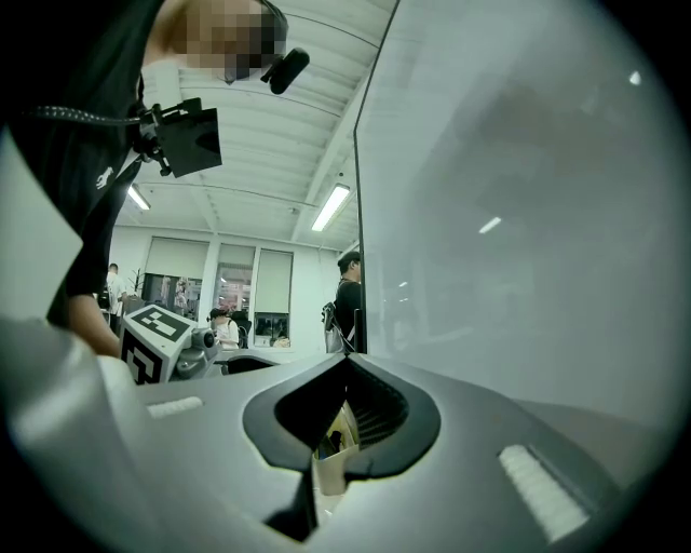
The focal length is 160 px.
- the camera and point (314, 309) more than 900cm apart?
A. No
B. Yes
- A
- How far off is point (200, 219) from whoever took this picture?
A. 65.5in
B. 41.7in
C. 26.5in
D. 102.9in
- D
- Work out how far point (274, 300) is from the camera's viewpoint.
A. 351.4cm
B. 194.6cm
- A
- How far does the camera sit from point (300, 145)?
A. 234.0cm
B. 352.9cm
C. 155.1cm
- C
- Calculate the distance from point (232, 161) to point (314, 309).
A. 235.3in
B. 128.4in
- B
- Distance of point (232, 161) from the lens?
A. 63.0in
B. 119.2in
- A
